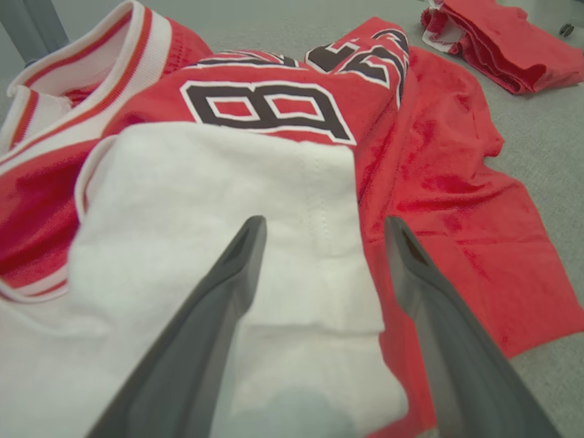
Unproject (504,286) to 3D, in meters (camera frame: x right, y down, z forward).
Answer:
(0.094, 0.030, 0.123)

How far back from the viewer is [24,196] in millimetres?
95

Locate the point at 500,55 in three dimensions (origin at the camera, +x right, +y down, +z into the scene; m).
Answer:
(0.183, -0.145, 0.236)

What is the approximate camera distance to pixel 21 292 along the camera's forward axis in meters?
0.104

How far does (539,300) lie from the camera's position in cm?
11.8

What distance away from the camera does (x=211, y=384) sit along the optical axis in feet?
0.228

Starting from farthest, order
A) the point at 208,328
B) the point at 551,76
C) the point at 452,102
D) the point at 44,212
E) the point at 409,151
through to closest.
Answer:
the point at 551,76 > the point at 452,102 > the point at 409,151 > the point at 44,212 > the point at 208,328

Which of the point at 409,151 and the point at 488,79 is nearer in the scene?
the point at 409,151

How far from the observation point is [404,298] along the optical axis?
85 millimetres

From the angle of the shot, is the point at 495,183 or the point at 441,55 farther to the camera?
the point at 441,55

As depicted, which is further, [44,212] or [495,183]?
[495,183]

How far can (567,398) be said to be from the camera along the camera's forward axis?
11.8 cm

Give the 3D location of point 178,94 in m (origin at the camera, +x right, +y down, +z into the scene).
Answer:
(-0.042, -0.046, 0.111)

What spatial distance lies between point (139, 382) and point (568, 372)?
0.576ft

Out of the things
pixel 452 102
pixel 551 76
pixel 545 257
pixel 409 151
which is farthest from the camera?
pixel 551 76

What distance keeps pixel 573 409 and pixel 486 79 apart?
0.258 metres

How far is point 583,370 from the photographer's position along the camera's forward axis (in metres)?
0.125

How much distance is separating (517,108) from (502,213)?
0.151 meters

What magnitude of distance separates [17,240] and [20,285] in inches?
0.69

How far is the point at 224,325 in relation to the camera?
75mm

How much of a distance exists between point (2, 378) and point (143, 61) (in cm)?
12.0

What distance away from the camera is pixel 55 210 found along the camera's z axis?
0.105 meters

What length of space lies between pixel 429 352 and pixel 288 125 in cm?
9.1
